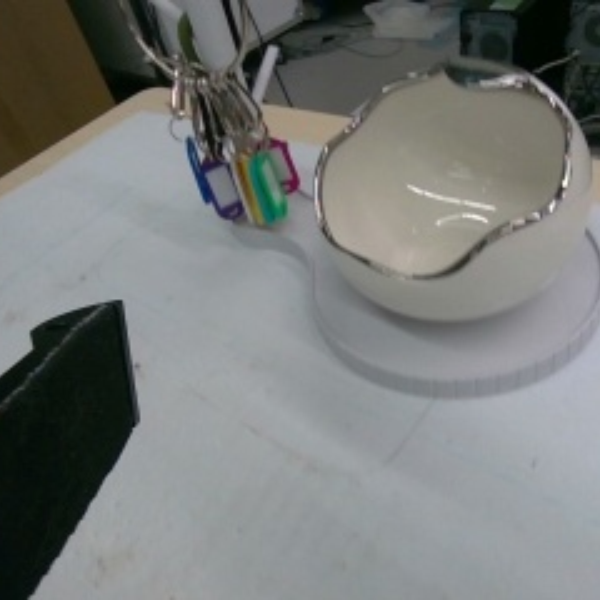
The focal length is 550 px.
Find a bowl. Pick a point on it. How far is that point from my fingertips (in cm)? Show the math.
Where the fingertips would meet: pixel (375, 330), depth ≈ 11.2 cm
Bowl: pixel (451, 178), depth ≈ 31.3 cm
Ahead = object depth − fingertip depth = 31.3 − 11.2 = 20.1 cm
Right of the fingertips ≈ 6.0 cm
Down from the fingertips ≈ -7.6 cm
Total distance = √(ahead² + right² + down²) = √(20.1² + 6.0² + (-7.6)²) = 22.3 cm
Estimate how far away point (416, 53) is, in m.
2.183
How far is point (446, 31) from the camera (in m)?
2.283
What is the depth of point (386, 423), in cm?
26.8
